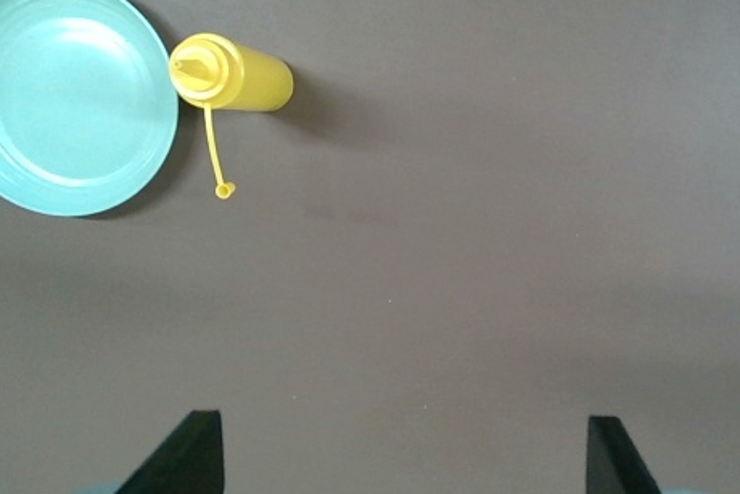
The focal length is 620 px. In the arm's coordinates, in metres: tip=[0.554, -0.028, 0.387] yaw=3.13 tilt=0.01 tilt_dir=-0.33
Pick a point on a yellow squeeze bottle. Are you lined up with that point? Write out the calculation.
Yellow squeeze bottle: at (216, 71)
Spot straight below the gripper: (438, 221)
Error right in the picture ≈ -0.132 m
Error up in the picture ≈ 0.116 m
Picture right, in the arm's axes = (cos(yaw), sin(yaw)) = (cos(3.13), sin(3.13)) = (-1.000, 0.012)
Picture up, in the arm's axes = (-sin(yaw), cos(yaw)) = (-0.012, -1.000)
Move = error right * picture right + error up * picture up = -0.132 * (-1.000, 0.012) + 0.116 * (-0.012, -1.000) = (0.131, -0.118) m
Target = tip + move = (0.554, -0.028) + (0.131, -0.118) = (0.685, -0.146) m
Distance to move = sqrt(0.131^2 + (-0.118)^2) = 0.176 m
Lined up (within 0.02 m)? 0.176 >= 0.02, so no
